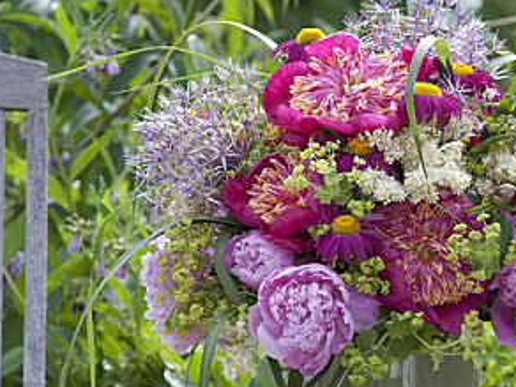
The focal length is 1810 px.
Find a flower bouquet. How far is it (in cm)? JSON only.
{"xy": [386, 209], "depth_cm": 149.8}
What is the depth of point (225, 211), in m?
1.553
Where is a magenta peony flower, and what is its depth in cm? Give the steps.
Location: (336, 89)
Edges: (264, 98), (405, 82)
Size in pixels = √((405 − 264)² + (98 − 82)²) = 142 px
Actual size ≈ 11.9 cm
Distance from the camera = focal length × actual size ÷ size in pixels = 1810 × 11.9 ÷ 142 = 151.7 cm
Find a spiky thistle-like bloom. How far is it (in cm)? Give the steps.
Location: (423, 23)
Edges: (349, 20), (502, 41)
Size in pixels = √((502 − 349)² + (41 − 20)²) = 154 px
Actual size ≈ 13.5 cm
Distance from the camera = focal length × actual size ÷ size in pixels = 1810 × 13.5 ÷ 154 = 158.7 cm
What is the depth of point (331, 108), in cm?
149.4
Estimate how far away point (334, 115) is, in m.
1.489
